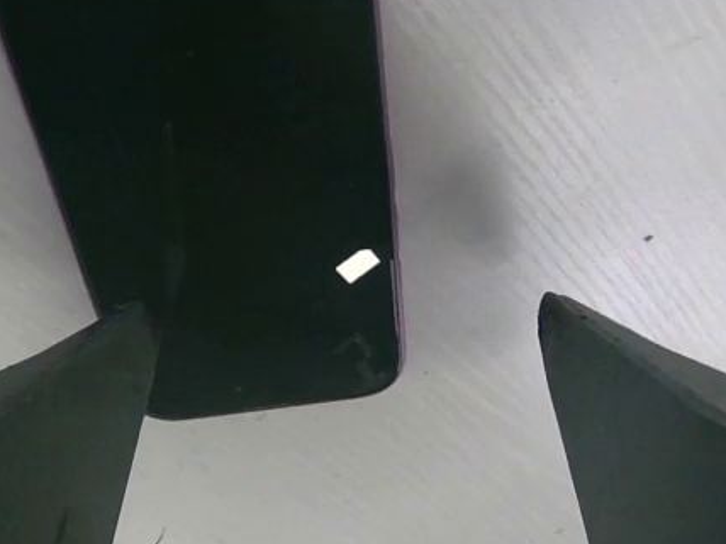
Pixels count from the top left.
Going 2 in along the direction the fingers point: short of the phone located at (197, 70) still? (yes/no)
no
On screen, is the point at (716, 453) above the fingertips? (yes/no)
no
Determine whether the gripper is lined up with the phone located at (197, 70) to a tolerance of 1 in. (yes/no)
no
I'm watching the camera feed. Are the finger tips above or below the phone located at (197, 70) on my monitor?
below
